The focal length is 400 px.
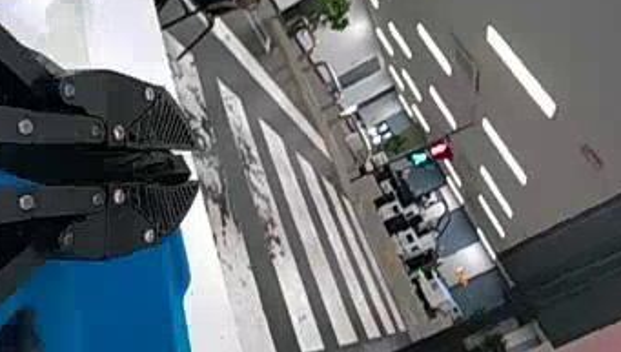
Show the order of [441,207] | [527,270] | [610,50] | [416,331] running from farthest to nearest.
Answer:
[441,207]
[416,331]
[610,50]
[527,270]

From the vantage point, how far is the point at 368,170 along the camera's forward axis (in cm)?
759.6

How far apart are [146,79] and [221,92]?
2824mm

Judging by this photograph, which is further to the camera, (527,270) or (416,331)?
(416,331)

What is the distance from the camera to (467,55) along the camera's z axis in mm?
5415

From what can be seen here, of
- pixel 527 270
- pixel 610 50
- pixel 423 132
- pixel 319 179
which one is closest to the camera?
pixel 527 270

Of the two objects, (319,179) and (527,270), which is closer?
(527,270)

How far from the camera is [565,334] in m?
1.286

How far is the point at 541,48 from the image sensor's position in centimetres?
358.9

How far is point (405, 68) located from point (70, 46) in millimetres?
7575

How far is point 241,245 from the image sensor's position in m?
2.316

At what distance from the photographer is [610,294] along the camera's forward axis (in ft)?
4.096

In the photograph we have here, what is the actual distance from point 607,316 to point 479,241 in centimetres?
869.9

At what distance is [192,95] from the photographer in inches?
105.67

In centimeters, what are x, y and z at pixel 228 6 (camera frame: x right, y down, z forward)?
(-47.2, -97.8, 225.4)

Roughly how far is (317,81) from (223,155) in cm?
525.6

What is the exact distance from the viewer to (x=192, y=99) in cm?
265.0

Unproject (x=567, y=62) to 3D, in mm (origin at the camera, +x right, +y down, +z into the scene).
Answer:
(2237, -985, 3329)

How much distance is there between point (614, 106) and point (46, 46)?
378.2 cm

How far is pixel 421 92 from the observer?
24.185 ft

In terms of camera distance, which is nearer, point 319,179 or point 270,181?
point 270,181

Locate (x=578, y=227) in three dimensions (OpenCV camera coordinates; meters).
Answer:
(0.932, 0.178, 1.349)

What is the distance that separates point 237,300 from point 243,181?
0.994 meters
